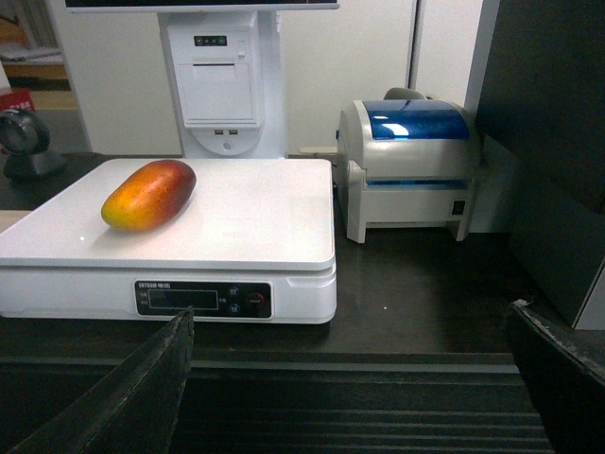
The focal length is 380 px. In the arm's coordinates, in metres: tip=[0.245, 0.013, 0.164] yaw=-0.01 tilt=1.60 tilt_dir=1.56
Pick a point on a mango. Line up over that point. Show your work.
Mango: pixel (147, 196)
Going straight down, the gripper lands: below the picture
Gap right in the picture ~ -0.173 m
Gap up in the picture ~ 0.268 m
Picture right, in the arm's axes = (cos(yaw), sin(yaw)) = (cos(-0.01), sin(-0.01)) = (1.000, -0.010)
Picture up, in the arm's axes = (-sin(yaw), cos(yaw)) = (0.010, 1.000)
Move = gap right * picture right + gap up * picture up = -0.173 * (1.000, -0.010) + 0.268 * (0.010, 1.000) = (-0.170, 0.270) m
Goal = tip + move = (0.245, 0.013) + (-0.170, 0.270) = (0.075, 0.283) m
Distance to move = sqrt((-0.170)**2 + 0.270**2) = 0.319 m
Already lined up (within 0.02 m)? 0.319 >= 0.02, so no
